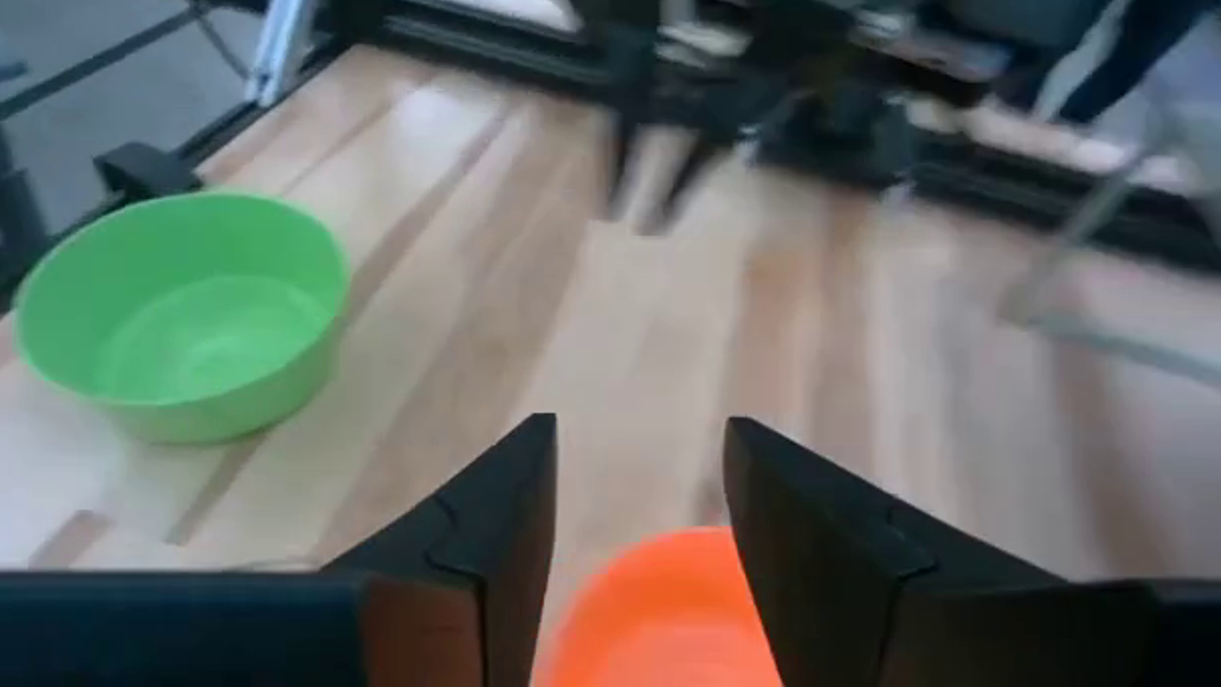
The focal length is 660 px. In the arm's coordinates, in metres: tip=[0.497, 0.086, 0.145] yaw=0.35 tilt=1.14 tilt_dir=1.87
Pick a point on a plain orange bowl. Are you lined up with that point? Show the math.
Plain orange bowl: pixel (659, 627)
Spot straight below the gripper: (574, 665)
Offset right in the image ≈ 0.034 m
Offset up in the image ≈ 0.024 m
Image right, in the arm's axes = (cos(yaw), sin(yaw)) = (cos(0.35), sin(0.35)) = (0.939, 0.343)
Image up, in the arm's axes = (-sin(yaw), cos(yaw)) = (-0.343, 0.939)
Move = offset right * image right + offset up * image up = 0.034 * (0.939, 0.343) + 0.024 * (-0.343, 0.939) = (0.024, 0.034) m
Target = tip + move = (0.497, 0.086) + (0.024, 0.034) = (0.521, 0.120) m
Distance to move = sqrt(0.024^2 + 0.034^2) = 0.042 m
Lined up (within 0.02 m)? 0.042 >= 0.02, so no
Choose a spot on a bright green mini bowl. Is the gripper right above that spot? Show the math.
Bright green mini bowl: pixel (180, 307)
Spot straight below the gripper: (574, 665)
Offset right in the image ≈ -0.185 m
Offset up in the image ≈ 0.154 m
Image right, in the arm's axes = (cos(yaw), sin(yaw)) = (cos(0.35), sin(0.35)) = (0.939, 0.343)
Image up, in the arm's axes = (-sin(yaw), cos(yaw)) = (-0.343, 0.939)
Move = offset right * image right + offset up * image up = -0.185 * (0.939, 0.343) + 0.154 * (-0.343, 0.939) = (-0.227, 0.081) m
Target = tip + move = (0.497, 0.086) + (-0.227, 0.081) = (0.270, 0.167) m
Distance to move = sqrt((-0.227)^2 + 0.081^2) = 0.241 m
Lined up (within 0.02 m)? 0.241 >= 0.02, so no
